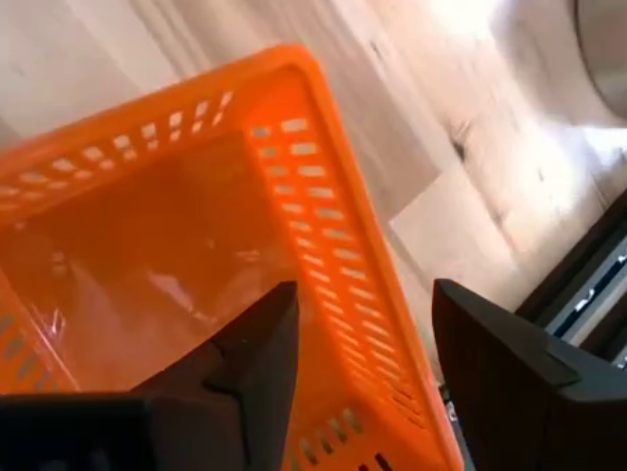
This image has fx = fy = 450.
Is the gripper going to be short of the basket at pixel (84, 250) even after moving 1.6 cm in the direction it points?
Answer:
yes
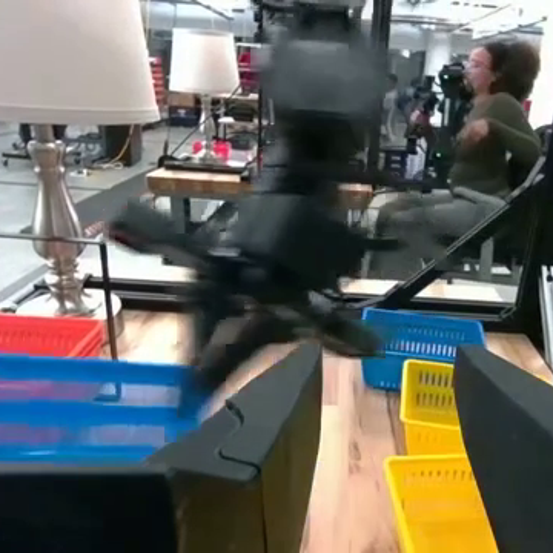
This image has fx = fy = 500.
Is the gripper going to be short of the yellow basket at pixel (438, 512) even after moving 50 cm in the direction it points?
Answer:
no
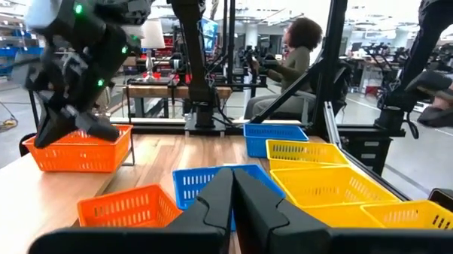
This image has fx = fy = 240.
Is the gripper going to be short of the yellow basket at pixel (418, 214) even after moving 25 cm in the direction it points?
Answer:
no
